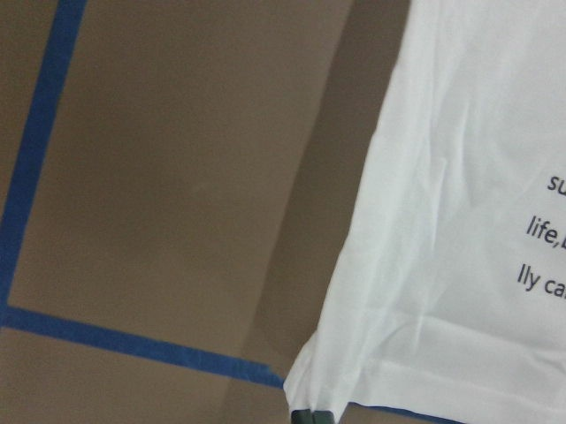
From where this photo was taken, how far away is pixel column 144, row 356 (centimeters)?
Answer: 18.3 cm
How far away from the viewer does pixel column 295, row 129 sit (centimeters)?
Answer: 17.4 cm
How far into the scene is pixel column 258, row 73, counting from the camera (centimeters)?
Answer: 16.9 cm
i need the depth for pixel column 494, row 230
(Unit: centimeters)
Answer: 19.9 cm
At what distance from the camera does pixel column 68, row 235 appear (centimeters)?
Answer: 16.9 cm
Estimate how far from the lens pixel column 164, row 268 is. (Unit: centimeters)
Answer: 17.6 cm
